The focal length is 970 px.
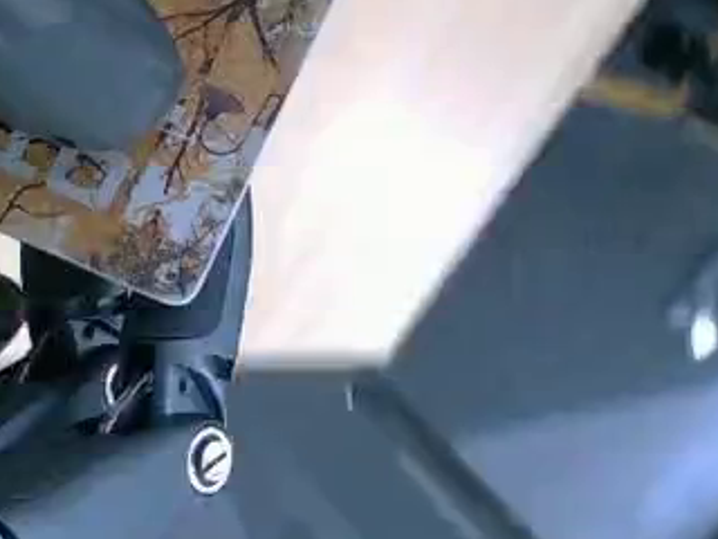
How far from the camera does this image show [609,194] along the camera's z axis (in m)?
2.615

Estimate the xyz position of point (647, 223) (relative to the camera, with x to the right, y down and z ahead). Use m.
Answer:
(0.772, -0.130, 2.898)

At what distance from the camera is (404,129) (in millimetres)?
451

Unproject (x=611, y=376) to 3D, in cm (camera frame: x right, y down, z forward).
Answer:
(83.4, 36.3, 357.9)

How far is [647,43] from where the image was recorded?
2.122 m

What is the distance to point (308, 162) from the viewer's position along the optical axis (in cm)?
42.5

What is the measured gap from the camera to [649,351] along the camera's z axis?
11.979 ft

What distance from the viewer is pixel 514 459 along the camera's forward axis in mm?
3560

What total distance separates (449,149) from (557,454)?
350.2 cm

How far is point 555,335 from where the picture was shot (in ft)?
9.955

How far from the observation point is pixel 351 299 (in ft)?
1.725

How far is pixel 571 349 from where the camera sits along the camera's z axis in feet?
10.466

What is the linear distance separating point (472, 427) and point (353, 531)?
6.038 feet

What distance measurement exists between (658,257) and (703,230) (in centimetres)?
18.5

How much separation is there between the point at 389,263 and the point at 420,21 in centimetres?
15.4

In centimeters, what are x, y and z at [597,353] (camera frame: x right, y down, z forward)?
(74.2, 26.9, 335.9)
